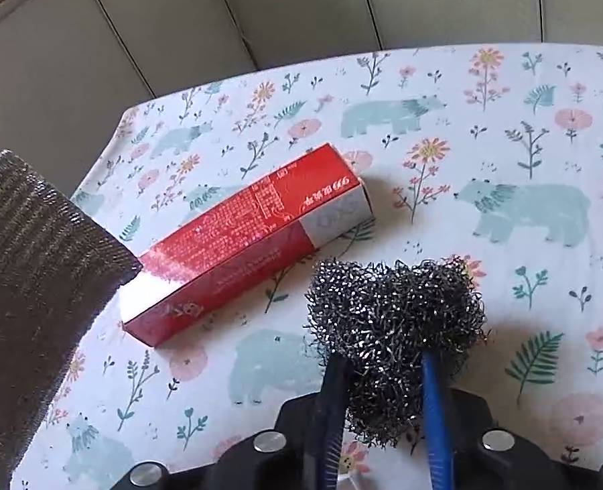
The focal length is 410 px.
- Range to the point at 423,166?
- 0.213 meters
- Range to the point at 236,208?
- 0.209 meters
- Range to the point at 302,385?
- 0.164 meters
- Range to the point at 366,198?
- 0.197 meters
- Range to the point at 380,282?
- 0.134 meters
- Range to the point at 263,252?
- 0.195 meters
